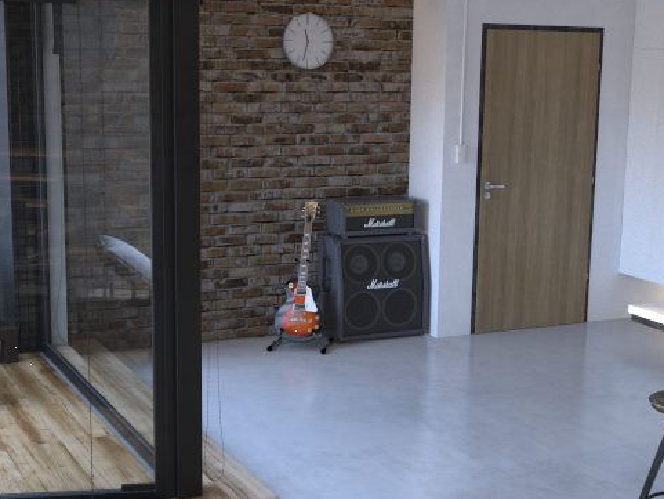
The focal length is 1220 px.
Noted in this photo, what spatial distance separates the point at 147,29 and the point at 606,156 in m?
4.94

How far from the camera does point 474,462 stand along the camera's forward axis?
19.5ft

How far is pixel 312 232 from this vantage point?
839 cm

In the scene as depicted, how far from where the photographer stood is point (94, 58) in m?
4.61

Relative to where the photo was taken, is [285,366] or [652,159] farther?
[652,159]

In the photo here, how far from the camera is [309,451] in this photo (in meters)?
6.08

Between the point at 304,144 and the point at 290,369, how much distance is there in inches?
63.2

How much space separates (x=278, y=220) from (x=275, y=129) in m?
0.61

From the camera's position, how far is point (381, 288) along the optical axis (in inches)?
326

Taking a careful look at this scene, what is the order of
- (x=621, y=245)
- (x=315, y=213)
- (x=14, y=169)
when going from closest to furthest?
(x=14, y=169), (x=315, y=213), (x=621, y=245)

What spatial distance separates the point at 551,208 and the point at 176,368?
175 inches

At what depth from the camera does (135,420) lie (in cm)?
487

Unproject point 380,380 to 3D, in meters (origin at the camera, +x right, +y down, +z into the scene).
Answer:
(0.29, 0.79, 7.34)

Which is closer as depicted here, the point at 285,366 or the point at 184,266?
the point at 184,266

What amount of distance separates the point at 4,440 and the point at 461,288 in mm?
4247

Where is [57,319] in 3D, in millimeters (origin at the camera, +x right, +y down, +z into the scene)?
(-1050, 271, 4757)

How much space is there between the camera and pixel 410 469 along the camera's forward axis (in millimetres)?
5835

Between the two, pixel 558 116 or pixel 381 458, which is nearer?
pixel 381 458

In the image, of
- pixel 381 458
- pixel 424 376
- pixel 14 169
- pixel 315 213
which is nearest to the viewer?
pixel 14 169

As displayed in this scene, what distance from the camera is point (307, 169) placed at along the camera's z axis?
27.2 feet

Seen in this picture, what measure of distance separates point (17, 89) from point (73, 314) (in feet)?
2.85

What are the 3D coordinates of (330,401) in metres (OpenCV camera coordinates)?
(-0.01, 0.86, 6.91)

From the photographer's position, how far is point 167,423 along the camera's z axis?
485 cm
